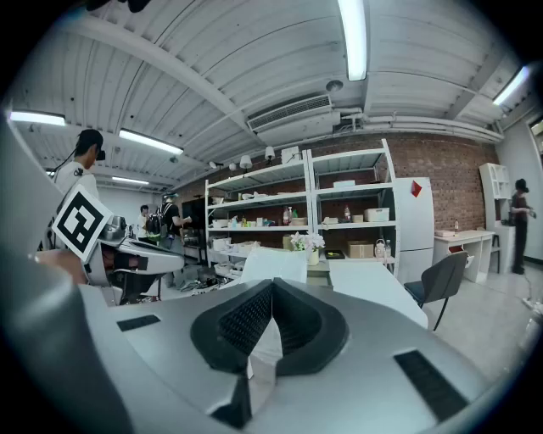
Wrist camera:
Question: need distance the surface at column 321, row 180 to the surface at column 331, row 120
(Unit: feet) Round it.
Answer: The surface at column 321, row 180 and the surface at column 331, row 120 sit about 3 ft from each other.

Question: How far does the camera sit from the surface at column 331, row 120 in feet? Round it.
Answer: The camera sees the surface at column 331, row 120 at a depth of 5 ft.

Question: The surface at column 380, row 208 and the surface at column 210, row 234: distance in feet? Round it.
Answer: From the surface at column 380, row 208 to the surface at column 210, row 234 it is 10 ft.

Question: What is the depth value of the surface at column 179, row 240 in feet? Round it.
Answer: The surface at column 179, row 240 has a depth from the camera of 6 ft.

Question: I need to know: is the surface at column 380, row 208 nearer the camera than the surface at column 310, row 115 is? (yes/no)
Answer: Yes

